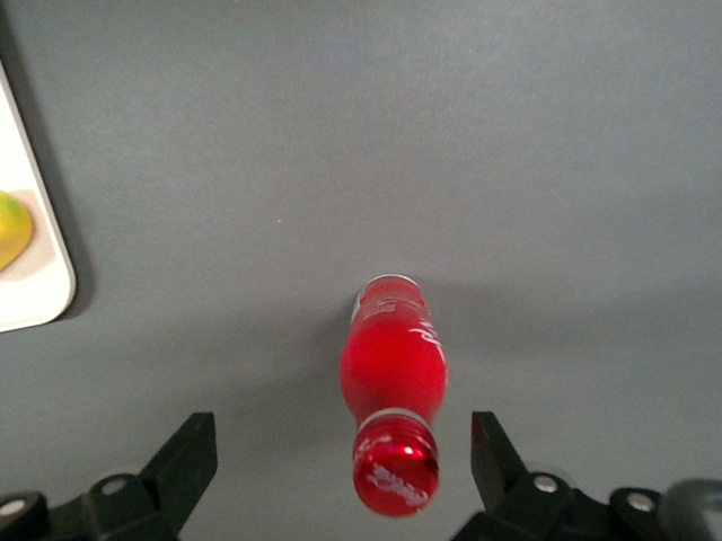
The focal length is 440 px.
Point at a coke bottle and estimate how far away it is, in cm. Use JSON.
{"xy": [392, 357], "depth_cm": 17.3}
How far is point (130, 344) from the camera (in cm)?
31.0
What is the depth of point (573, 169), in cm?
28.5
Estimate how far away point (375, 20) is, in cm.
26.7
